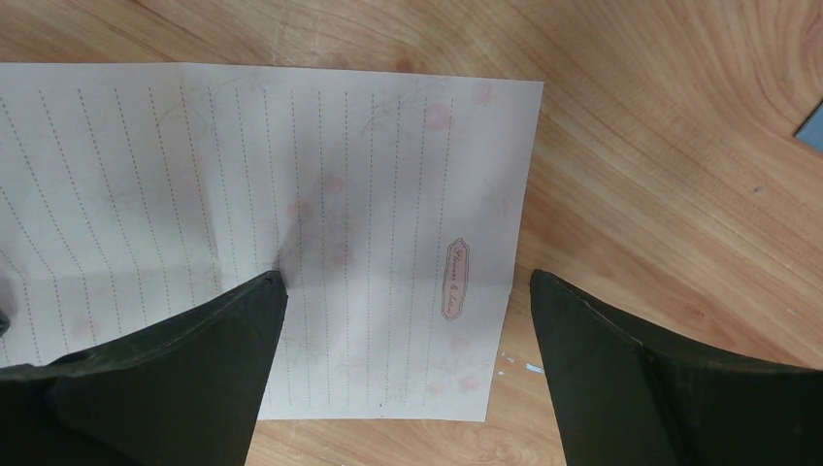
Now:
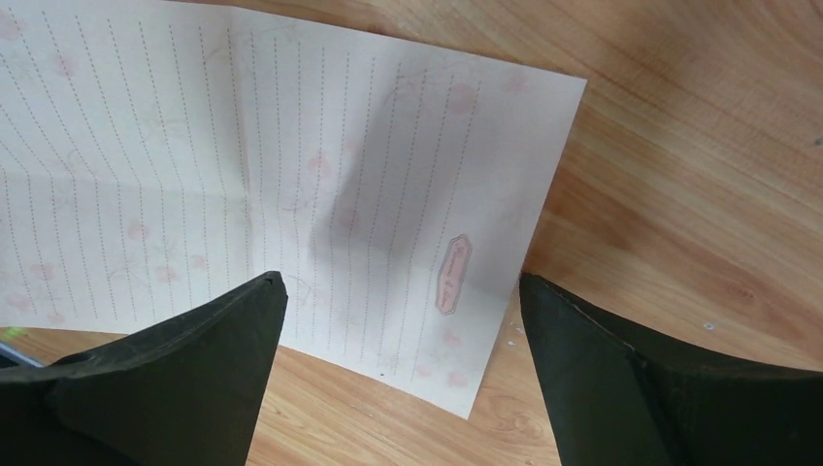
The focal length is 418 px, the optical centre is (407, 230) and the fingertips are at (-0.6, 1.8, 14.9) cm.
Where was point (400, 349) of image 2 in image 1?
[408, 373]
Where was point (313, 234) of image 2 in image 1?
[303, 281]
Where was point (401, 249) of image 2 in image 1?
[401, 268]
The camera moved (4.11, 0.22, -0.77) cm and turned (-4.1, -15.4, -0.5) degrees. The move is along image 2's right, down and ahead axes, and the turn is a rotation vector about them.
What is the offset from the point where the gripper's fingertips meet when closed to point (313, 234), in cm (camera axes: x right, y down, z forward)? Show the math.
Same point in image 1: (303, 281)
Lens distortion: small
Without the rotation = (303, 281) rotated by (4.1, 15.4, 0.5) degrees = (417, 249)
Disparity in x = 417 − 313 = 104 px
Pixels from centre = 417 − 407 = 10 px
Depth = (focal length × move right − pixels from centre × move ahead) ÷ disparity = (418 × 4.11 − 10 × (-0.77)) ÷ 104 = (1717.98 − (-7.7)) ÷ 104 = 1725.68 ÷ 104 = 16.6 cm
Right of the camera = (x − centre x) × depth ÷ focal length = (313 − 407) × 16.6 ÷ 418 = -3.7 cm
Down from the camera = (y − centre y) × depth ÷ focal length = (234 − 230) × 16.6 ÷ 418 = 0.2 cm
From the fingertips = (right, down, depth) − fingertips = (-3.7, 0.2, 16.6) − (-0.6, 1.8, 14.9) = (-3.1, -1.6, 1.7) cm
If I closed now, would that point be between the fingertips? no
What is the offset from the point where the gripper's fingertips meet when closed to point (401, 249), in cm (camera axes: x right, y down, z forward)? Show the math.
Same point in image 1: (401, 268)
Lens distortion: small
Without the rotation = (401, 268) rotated by (4.1, 15.4, 0.5) degrees = (515, 239)
Disparity in x = 515 − 401 = 114 px
Pixels from centre = 515 − 407 = 108 px
Depth = (focal length × move right − pixels from centre × move ahead) ÷ disparity = (418 × 4.11 − 108 × (-0.77)) ÷ 114 = (1717.98 − (-83.16)) ÷ 114 = 1801.14 ÷ 114 = 15.8 cm
Right of the camera = (x − centre x) × depth ÷ focal length = (401 − 407) × 15.8 ÷ 418 = -0.2 cm
Down from the camera = (y − centre y) × depth ÷ focal length = (249 − 230) × 15.8 ÷ 418 = 0.7 cm
From the fingertips = (right, down, depth) − fingertips = (-0.2, 0.7, 15.8) − (-0.6, 1.8, 14.9) = (0.4, -1.1, 0.9) cm
If I closed now, would that point be between the fingertips? maybe
